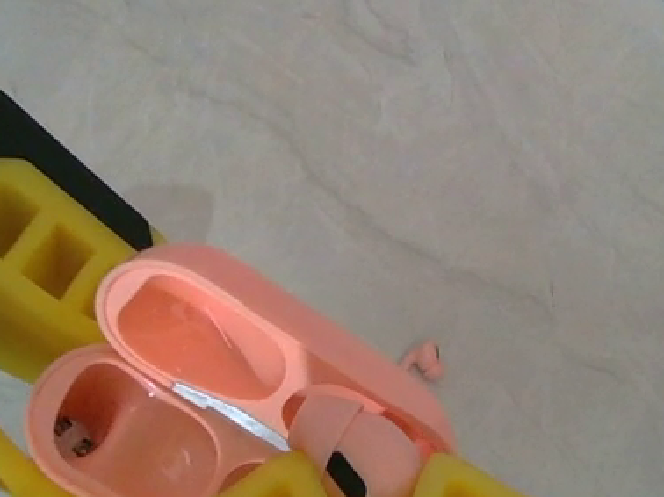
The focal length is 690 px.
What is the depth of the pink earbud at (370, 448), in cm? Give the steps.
Physical span ≈ 1.2 cm
Edge pixels: (322, 476), (403, 431)
Apparent span = √((403 − 322)² + (476 − 431)²) = 93 px
Depth = focal length × physical span / apparent span = 690 × 1.2 / 93 = 8.9 cm
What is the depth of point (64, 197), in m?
0.115
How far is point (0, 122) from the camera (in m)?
0.116
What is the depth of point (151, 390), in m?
0.109
